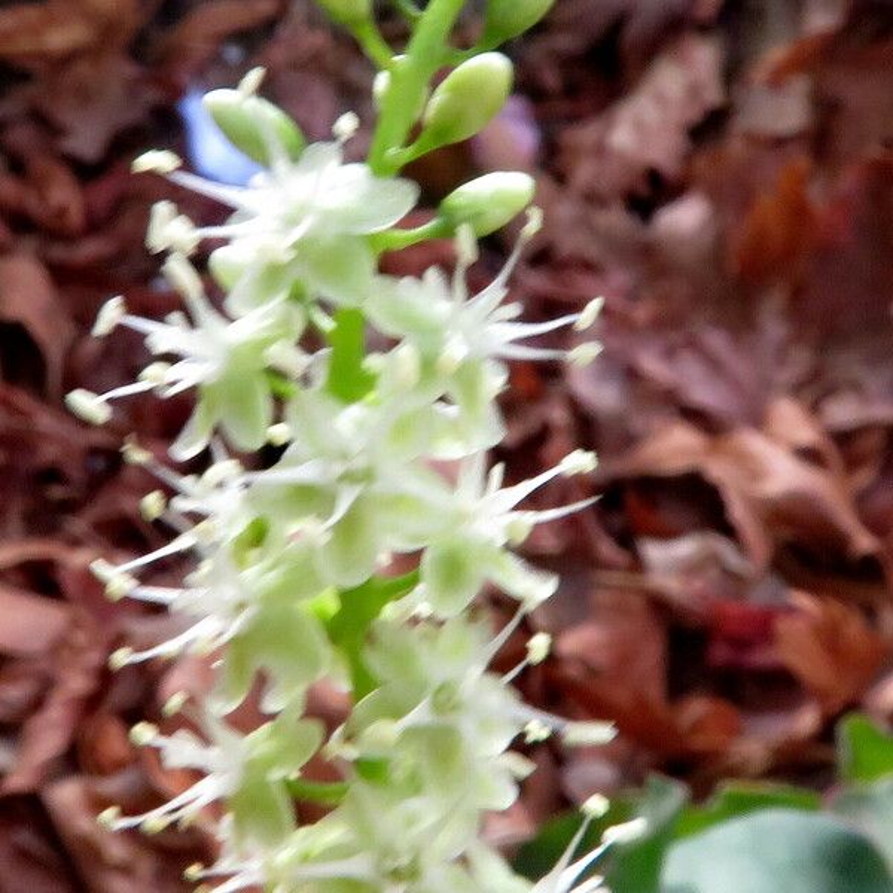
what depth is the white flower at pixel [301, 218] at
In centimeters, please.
11.9 cm

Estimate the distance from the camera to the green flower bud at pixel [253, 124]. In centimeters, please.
12.5 cm

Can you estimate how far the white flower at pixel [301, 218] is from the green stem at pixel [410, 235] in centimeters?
0.7 cm

